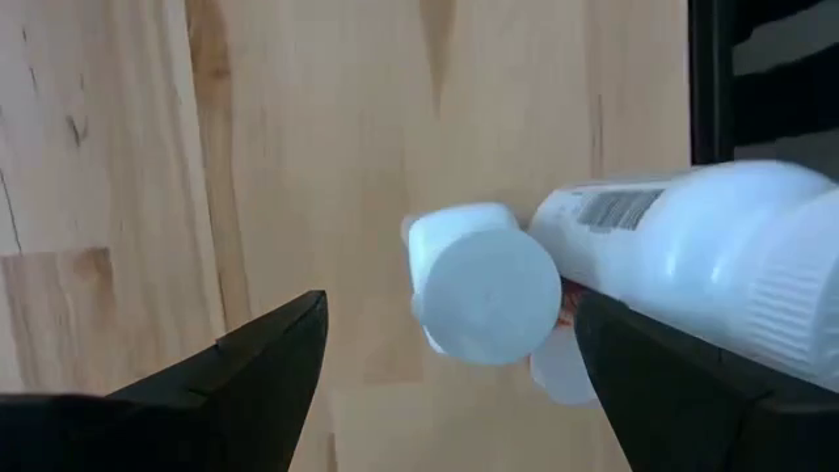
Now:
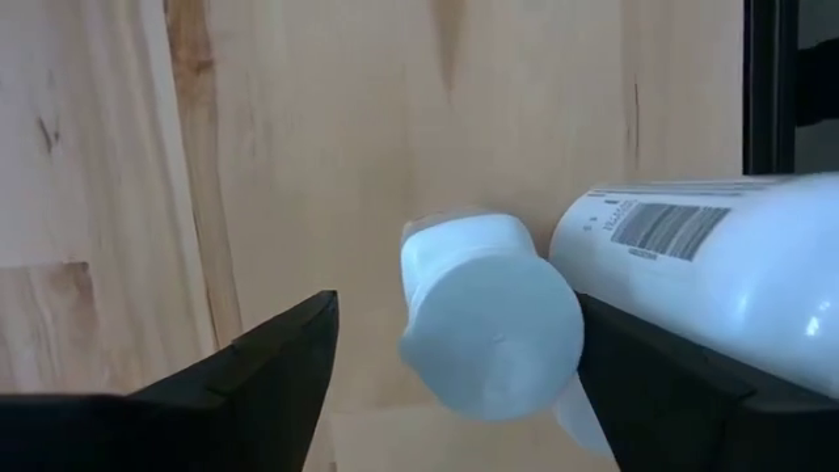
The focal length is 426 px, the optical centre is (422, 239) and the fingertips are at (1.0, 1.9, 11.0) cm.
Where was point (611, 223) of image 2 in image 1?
[577, 210]
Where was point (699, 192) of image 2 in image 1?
[643, 180]
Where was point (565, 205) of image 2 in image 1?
[541, 197]
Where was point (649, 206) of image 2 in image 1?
[605, 194]
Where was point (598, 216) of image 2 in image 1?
[567, 206]
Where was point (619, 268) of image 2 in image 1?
[584, 244]
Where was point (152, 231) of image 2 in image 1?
[170, 221]
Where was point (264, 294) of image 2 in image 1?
[272, 282]
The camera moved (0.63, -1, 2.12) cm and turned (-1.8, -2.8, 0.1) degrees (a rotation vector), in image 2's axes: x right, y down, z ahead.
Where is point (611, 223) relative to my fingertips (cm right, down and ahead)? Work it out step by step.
Same point in image 1: (577, 210)
Lens distortion: small
With the camera's turn undone = (577, 210) rotated by (1.8, 2.8, -0.1) degrees = (601, 196)
Disparity in y = 196 - 223 = -27 px
Pixels from centre = 196 - 239 = -43 px
Depth = (focal length · move down - pixels from centre · move ahead) / disparity = (426 · (-1) - (-43) · 2.12) / (-27) = (-426 - (-91.16)) / (-27) = -334.84 / (-27) = 12.4 cm
Right of the camera = (x - centre x) · depth / focal length = (611 - 422) · 12.4 / 426 = 5.5 cm
Down from the camera = (y - centre y) · depth / focal length = (223 - 239) · 12.4 / 426 = -0.5 cm
Offset = (right, down, depth) - fingertips = (5.5, -0.5, 12.4) - (1.0, 1.9, 11.0) = (4.5, -2.4, 1.4) cm
Would the fingertips close on that exact spot? no
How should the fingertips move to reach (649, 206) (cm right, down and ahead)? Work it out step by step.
Same point in image 1: (605, 194)
Lens distortion: small
With the camera's turn undone = (605, 194) rotated by (1.8, 2.8, -0.1) degrees = (631, 179)
Disparity in y = 179 - 206 = -27 px
Pixels from centre = 179 - 239 = -60 px
Depth = (focal length · move down - pixels from centre · move ahead) / disparity = (426 · (-1) - (-60) · 2.12) / (-27) = (-426 - (-127.2)) / (-27) = -298.8 / (-27) = 11.1 cm
Right of the camera = (x - centre x) · depth / focal length = (649 - 422) · 11.1 / 426 = 5.9 cm
Down from the camera = (y - centre y) · depth / focal length = (206 - 239) · 11.1 / 426 = -0.9 cm
Offset = (right, down, depth) - fingertips = (5.9, -0.9, 11.1) - (1.0, 1.9, 11.0) = (4.9, -2.8, 0.1) cm
Would the fingertips close on that exact spot? no
